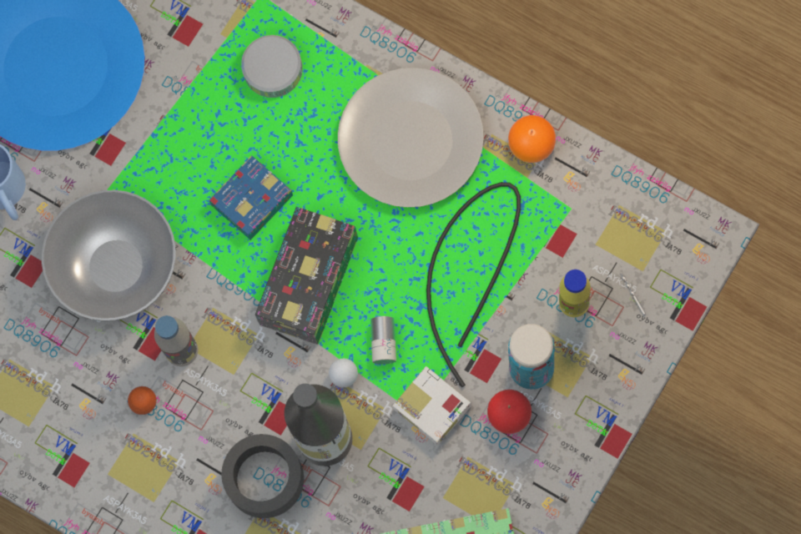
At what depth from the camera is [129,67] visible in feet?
11.68

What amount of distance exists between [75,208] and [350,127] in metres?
0.40

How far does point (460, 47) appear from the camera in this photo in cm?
433.1

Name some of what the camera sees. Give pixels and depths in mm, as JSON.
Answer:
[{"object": "bottle", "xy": [175, 340], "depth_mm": 3344}, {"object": "jar", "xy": [531, 356], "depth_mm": 3283}]

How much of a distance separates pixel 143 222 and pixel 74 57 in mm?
275

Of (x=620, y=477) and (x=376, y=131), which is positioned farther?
(x=620, y=477)

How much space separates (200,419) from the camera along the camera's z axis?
3.44 metres

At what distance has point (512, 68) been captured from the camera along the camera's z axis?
4.32 metres

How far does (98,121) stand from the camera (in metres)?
3.54

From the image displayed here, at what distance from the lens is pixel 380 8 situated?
435.8 centimetres

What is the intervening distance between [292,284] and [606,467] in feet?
1.63

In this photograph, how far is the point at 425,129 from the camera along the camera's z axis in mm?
3520

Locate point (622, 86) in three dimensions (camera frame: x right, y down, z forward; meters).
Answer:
(0.384, -0.312, 4.297)

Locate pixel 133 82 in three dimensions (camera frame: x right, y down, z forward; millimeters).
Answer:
(-381, -264, 3553)

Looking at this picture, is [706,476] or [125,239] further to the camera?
[706,476]

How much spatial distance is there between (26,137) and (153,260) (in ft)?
0.86

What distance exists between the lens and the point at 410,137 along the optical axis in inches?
138.54
